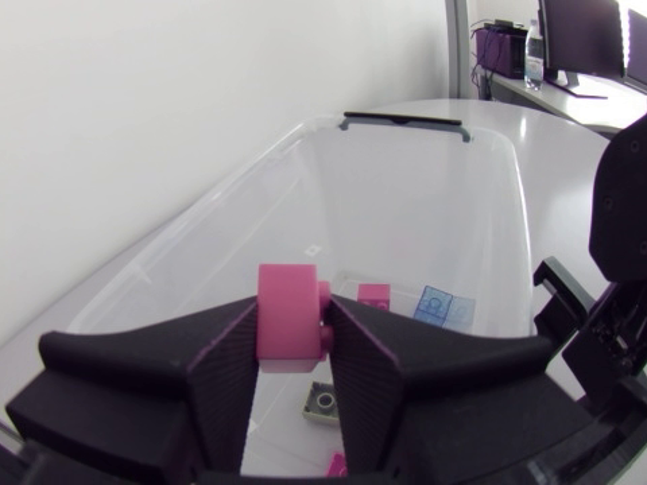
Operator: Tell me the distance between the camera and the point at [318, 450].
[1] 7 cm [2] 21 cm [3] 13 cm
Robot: 2
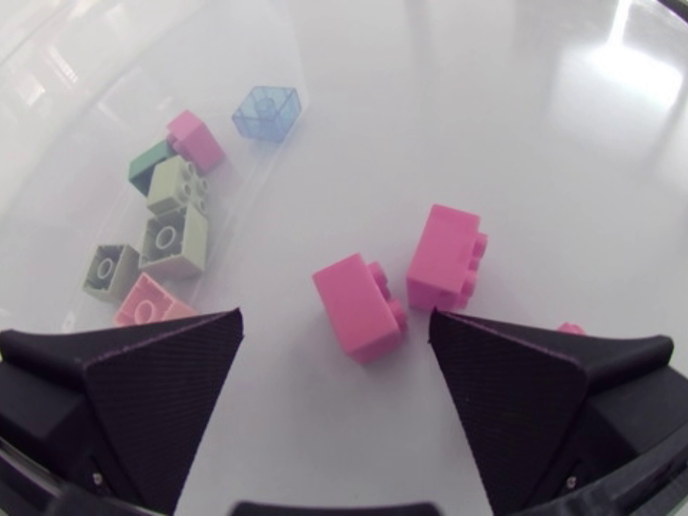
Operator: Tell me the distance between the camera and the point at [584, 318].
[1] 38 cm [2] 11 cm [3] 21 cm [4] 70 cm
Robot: 2
